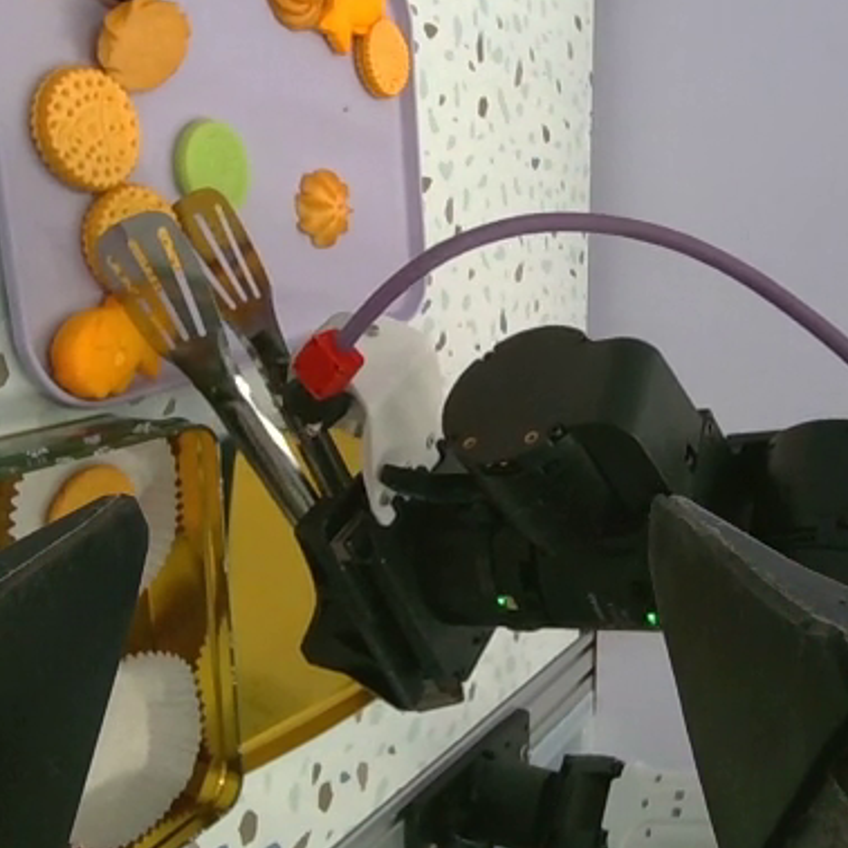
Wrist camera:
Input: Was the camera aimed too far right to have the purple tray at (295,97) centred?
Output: Yes.
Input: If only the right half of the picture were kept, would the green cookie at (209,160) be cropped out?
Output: Yes.
